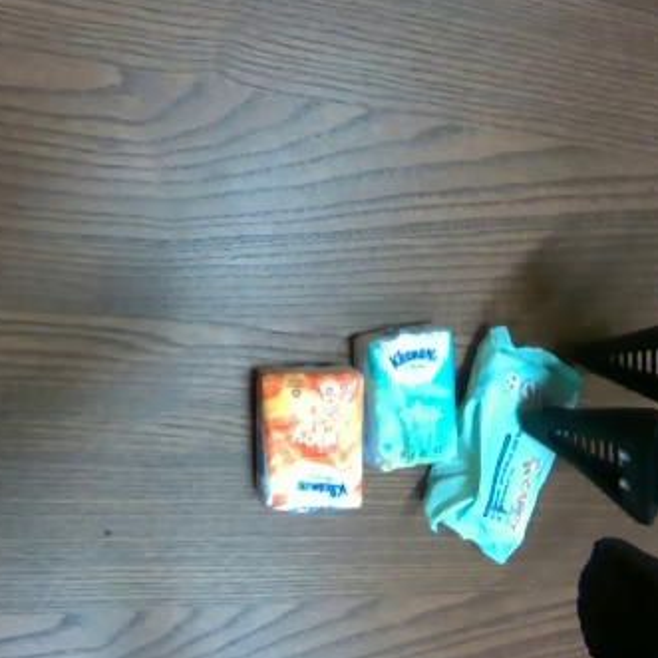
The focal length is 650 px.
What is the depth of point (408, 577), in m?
0.395
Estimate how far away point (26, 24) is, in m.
0.297
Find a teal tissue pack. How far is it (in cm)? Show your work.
Location: (402, 356)
Endpoints: (401, 329), (416, 464)
Apparent size = √((416 − 401)² + (464 − 329)²) = 136 px
Physical size ≈ 7.4 cm
Distance from the camera = focal length × physical size ÷ apparent size = 650 × 7.4 ÷ 136 = 35.4 cm
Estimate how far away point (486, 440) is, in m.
0.365
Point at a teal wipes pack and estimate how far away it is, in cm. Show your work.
Location: (482, 486)
Endpoints: (464, 538), (538, 349)
Apparent size = √((538 − 464)² + (538 − 349)²) = 203 px
Physical size ≈ 11.8 cm
Distance from the camera = focal length × physical size ÷ apparent size = 650 × 11.8 ÷ 203 = 37.8 cm
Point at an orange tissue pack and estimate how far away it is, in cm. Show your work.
Location: (309, 400)
Endpoints: (308, 369), (312, 510)
Apparent size = √((312 − 308)² + (510 − 369)²) = 141 px
Physical size ≈ 7.6 cm
Distance from the camera = focal length × physical size ÷ apparent size = 650 × 7.6 ÷ 141 = 35.0 cm
